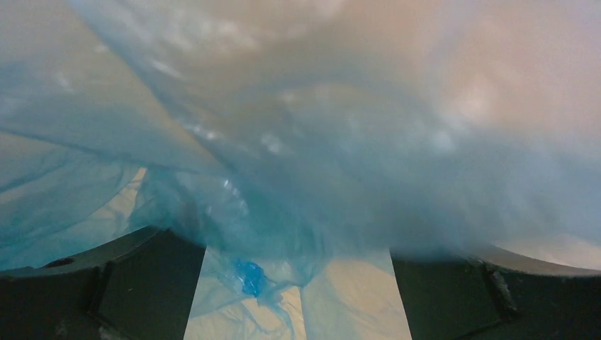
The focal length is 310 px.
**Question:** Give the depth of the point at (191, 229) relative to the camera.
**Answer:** approximately 12.3 centimeters

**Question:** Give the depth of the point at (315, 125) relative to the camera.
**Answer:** approximately 15.5 centimeters

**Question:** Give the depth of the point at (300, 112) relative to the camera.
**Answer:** approximately 15.4 centimeters

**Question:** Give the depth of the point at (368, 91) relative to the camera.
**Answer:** approximately 15.9 centimeters

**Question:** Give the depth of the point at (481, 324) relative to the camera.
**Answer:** approximately 7.0 centimeters

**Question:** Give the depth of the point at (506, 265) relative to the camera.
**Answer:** approximately 6.9 centimeters

